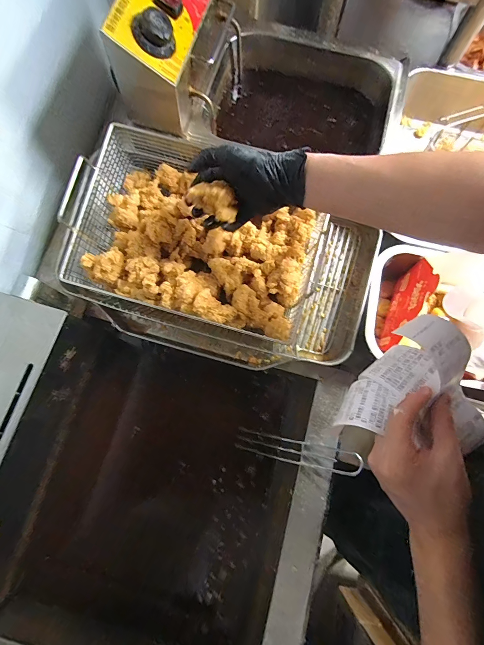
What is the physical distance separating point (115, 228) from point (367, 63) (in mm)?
536

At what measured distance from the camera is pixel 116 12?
390 mm

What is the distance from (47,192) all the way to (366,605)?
51.87 inches

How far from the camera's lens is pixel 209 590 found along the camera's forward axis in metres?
0.55

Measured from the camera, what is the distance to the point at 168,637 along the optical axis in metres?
0.56

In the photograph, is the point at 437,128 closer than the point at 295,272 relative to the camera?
No

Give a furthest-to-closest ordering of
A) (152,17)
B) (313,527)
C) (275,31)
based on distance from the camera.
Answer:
(275,31), (313,527), (152,17)

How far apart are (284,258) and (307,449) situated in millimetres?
321

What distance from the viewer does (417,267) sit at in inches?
20.18

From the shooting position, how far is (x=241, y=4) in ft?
1.97

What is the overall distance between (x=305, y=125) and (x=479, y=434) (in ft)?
1.88

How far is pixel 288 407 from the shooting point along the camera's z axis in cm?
61.4

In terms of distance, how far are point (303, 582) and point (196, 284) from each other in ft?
1.60

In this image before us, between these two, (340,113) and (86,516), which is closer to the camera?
(340,113)

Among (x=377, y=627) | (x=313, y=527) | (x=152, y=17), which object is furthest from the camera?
(x=377, y=627)

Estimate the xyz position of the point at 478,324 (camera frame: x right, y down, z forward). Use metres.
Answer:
(0.395, 0.003, 0.519)

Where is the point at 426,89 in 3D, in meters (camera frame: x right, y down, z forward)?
(0.383, -0.483, 0.645)

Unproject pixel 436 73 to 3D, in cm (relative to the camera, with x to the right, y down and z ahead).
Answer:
(38.0, -48.5, 60.7)

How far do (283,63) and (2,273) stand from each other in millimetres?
650

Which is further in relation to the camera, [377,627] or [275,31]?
[377,627]

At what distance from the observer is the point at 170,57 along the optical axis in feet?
1.40

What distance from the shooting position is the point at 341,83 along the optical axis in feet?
1.96

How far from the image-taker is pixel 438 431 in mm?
278
